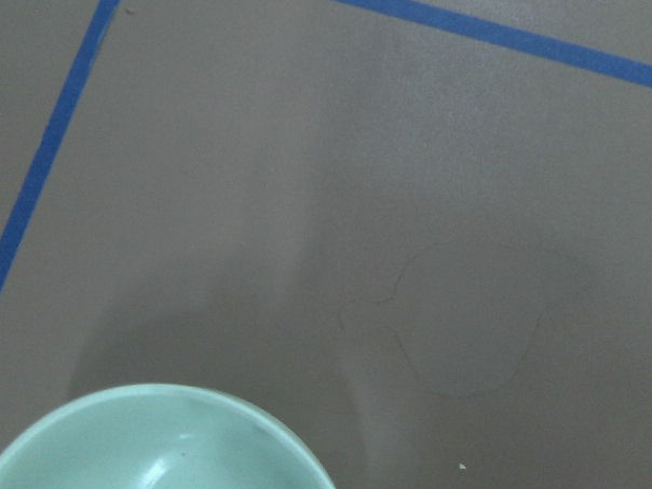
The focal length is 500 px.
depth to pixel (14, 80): 24.0 centimeters
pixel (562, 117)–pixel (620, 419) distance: 13.1 centimeters
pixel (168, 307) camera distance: 22.3 centimeters
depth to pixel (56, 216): 23.1 centimeters
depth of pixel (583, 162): 21.8 centimeters
